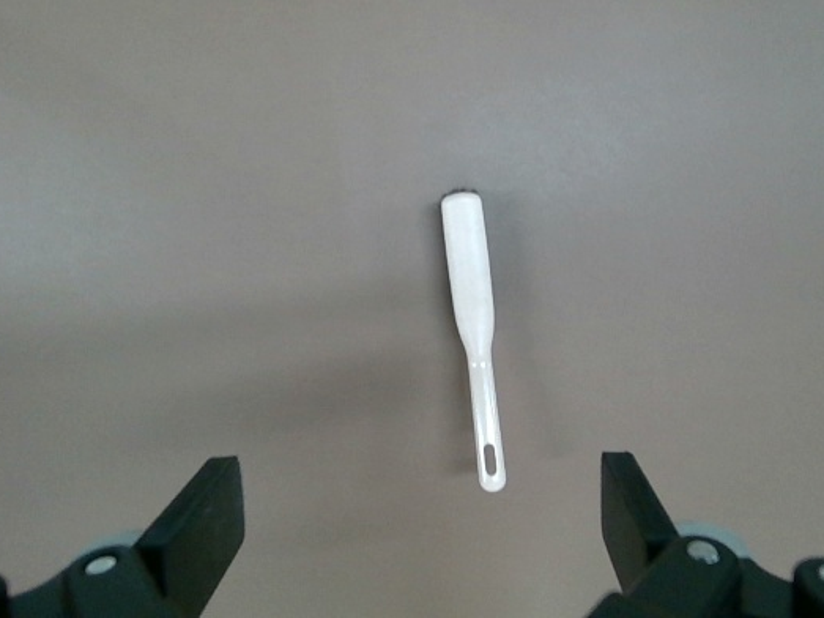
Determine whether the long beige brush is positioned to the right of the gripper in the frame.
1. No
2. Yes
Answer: 2
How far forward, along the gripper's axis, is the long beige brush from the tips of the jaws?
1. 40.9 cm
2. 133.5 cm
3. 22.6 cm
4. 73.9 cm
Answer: 1
